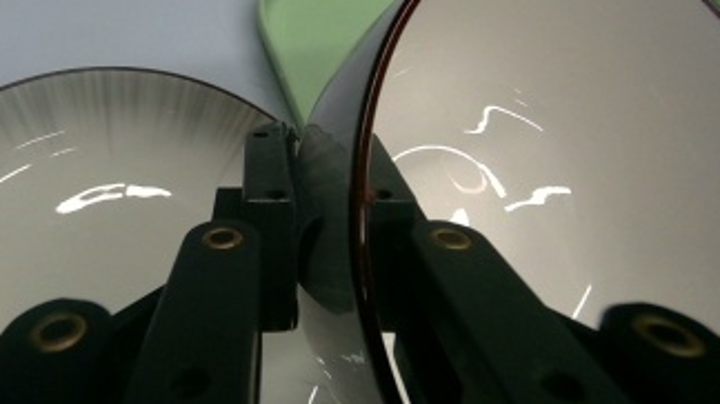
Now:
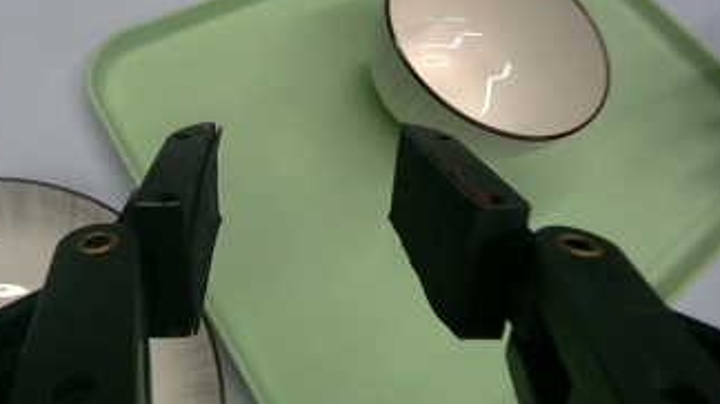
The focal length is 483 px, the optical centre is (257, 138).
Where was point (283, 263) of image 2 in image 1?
hidden
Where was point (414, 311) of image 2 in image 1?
hidden
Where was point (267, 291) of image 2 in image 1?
hidden
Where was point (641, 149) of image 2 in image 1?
out of view
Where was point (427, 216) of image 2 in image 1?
on the gripper
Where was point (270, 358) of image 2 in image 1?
hidden
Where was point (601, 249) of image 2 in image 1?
on the gripper
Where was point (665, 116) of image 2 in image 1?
out of view
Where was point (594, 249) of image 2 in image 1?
on the gripper
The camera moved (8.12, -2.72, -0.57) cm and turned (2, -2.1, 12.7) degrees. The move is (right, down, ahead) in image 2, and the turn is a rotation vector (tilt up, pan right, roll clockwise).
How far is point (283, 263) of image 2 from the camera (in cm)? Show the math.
Match in image 1: hidden, so can't triangulate
Depth ≈ 23.0 cm
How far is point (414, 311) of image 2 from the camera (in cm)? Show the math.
Match in image 1: hidden, so can't triangulate
Depth ≈ 22.9 cm
